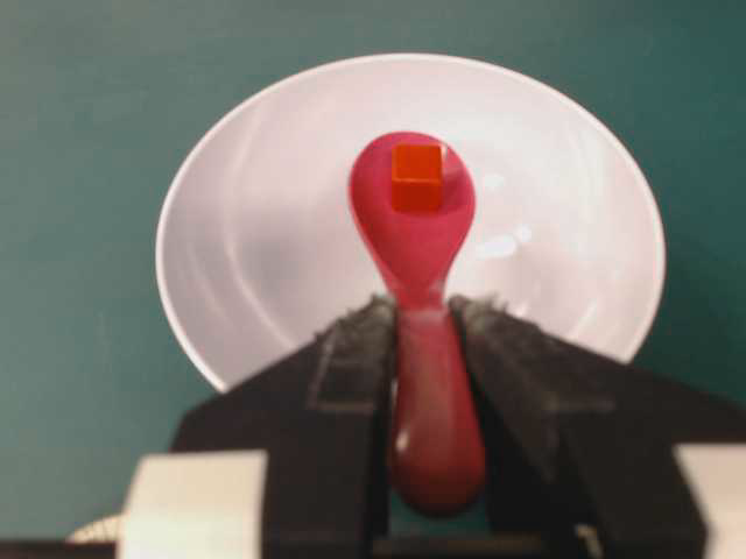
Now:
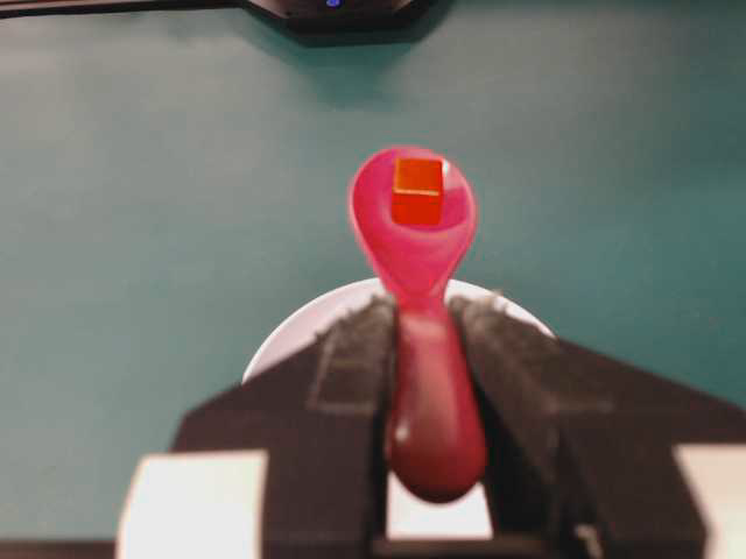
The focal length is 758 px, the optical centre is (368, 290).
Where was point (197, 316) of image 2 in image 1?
[128, 147]
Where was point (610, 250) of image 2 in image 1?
[637, 51]
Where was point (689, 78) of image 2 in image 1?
out of view
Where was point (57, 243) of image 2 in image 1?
out of view
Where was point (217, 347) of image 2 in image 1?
[154, 182]
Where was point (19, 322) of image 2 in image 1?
out of view
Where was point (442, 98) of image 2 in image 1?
out of view
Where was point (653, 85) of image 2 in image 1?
out of view
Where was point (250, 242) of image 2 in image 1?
[191, 62]
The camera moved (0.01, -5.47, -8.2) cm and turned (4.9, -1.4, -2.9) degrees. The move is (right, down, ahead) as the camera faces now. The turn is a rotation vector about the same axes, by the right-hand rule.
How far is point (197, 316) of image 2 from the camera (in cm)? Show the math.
Match in image 1: (128, 147)
Lens distortion: small
With the camera's turn undone = (128, 147) rotated by (-4.9, 1.4, 2.9) degrees = (157, 203)
Disparity in y = 203 - 316 = -113 px
Pixels from centre = 203 - 290 = -87 px
Depth = (focal length * move down - pixels from centre * move ahead) / disparity = (758 * (-5.47) - (-87) * (-8.2)) / (-113) = (-4146.26 - 713.4) / (-113) = -4859.66 / (-113) = 43.0 cm
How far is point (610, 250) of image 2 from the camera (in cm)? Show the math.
Match in image 1: (637, 51)
Lens distortion: small
With the camera's turn undone = (637, 51) rotated by (-4.9, 1.4, 2.9) degrees = (662, 133)
Disparity in y = 133 - 250 = -117 px
Pixels from centre = 133 - 290 = -157 px
Depth = (focal length * move down - pixels from centre * move ahead) / disparity = (758 * (-5.47) - (-157) * (-8.2)) / (-117) = (-4146.26 - 1287.4) / (-117) = -5433.66 / (-117) = 46.4 cm
